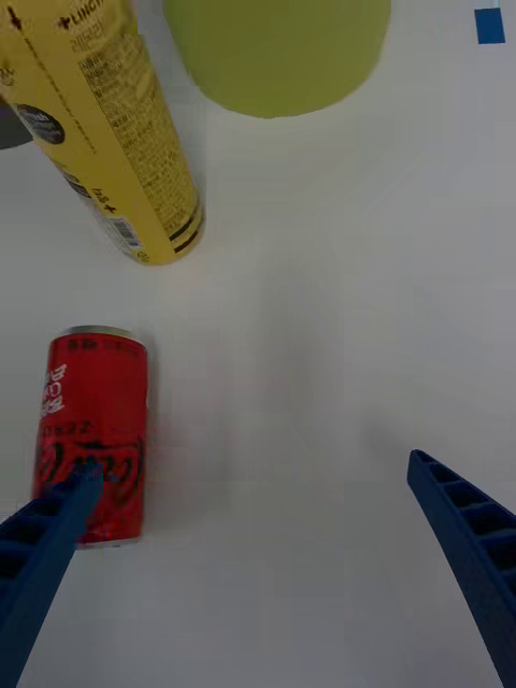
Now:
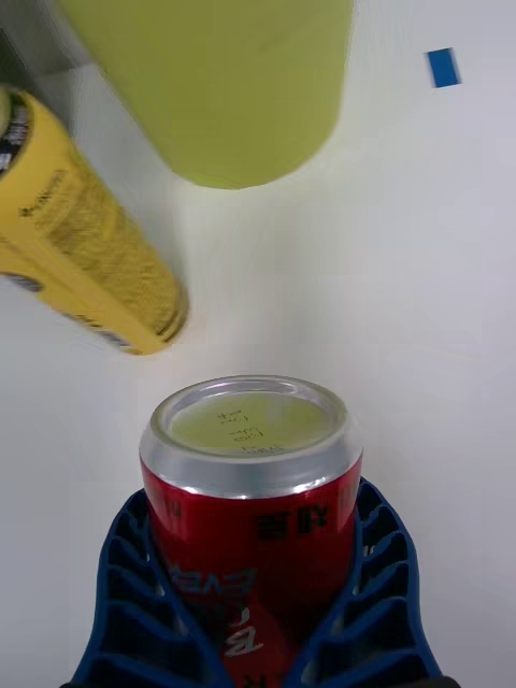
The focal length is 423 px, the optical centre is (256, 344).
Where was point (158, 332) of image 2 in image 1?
[170, 236]
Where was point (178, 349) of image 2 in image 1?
[189, 259]
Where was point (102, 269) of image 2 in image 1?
[129, 133]
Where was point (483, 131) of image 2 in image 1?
out of view
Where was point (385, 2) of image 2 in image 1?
out of view
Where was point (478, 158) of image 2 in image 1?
out of view
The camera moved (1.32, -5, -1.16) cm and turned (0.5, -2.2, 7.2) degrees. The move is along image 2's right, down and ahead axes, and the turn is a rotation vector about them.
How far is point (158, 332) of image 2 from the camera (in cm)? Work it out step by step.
Match in image 1: (170, 236)
Lens distortion: small
With the camera's turn undone = (170, 236) rotated by (-0.5, 2.2, -7.2) degrees = (174, 251)
Shift in y = 251 - 332 = -81 px
Pixels from centre = 251 - 344 = -93 px
Depth = (focal length * move down - pixels from centre * move ahead) / shift = (423 * (-5) - (-93) * (-1.16)) / (-81) = (-2115 - 107.88) / (-81) = -2222.88 / (-81) = 27.4 cm
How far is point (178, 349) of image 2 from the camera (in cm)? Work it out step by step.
Match in image 1: (189, 259)
Lens distortion: small
With the camera's turn undone = (189, 259) rotated by (-0.5, 2.2, -7.2) degrees = (196, 271)
Shift in y = 271 - 349 = -78 px
Pixels from centre = 271 - 344 = -73 px
Depth = (focal length * move down - pixels from centre * move ahead) / shift = (423 * (-5) - (-73) * (-1.16)) / (-78) = (-2115 - 84.68) / (-78) = -2199.68 / (-78) = 28.2 cm
